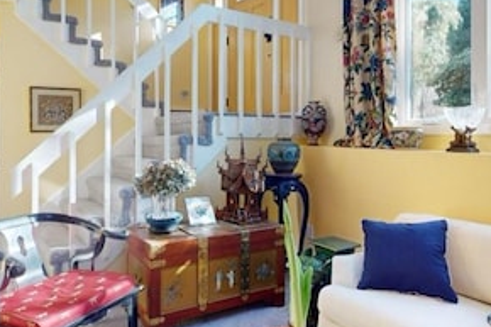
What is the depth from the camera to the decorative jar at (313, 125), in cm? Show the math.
Edges: (313, 100), (313, 144)
Real size across the line of sight ≈ 37.2 cm
Size in the image = 144 − 100 = 44 px
Focal length ≈ 440 px
Depth = focal length × real size ÷ size in the image = 440 × 37.2 ÷ 44 = 372.0 cm
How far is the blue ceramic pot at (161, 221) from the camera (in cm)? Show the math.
Edges: (145, 223), (182, 218)
Real size across the line of sight ≈ 23.0 cm
Size in the image = √((182 − 145)² + (223 − 218)²) = 37 px
Depth = focal length × real size ÷ size in the image = 440 × 23.0 ÷ 37 = 273.5 cm
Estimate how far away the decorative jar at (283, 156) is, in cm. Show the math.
Edges: (283, 138), (283, 174)
Real size across the line of sight ≈ 27.4 cm
Size in the image = 174 − 138 = 36 px
Depth = focal length × real size ÷ size in the image = 440 × 27.4 ÷ 36 = 334.9 cm
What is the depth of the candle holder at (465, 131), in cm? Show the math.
Edges: (464, 105), (464, 152)
Real size across the line of sight ≈ 28.4 cm
Size in the image = 152 − 105 = 47 px
Depth = focal length × real size ÷ size in the image = 440 × 28.4 ÷ 47 = 265.9 cm
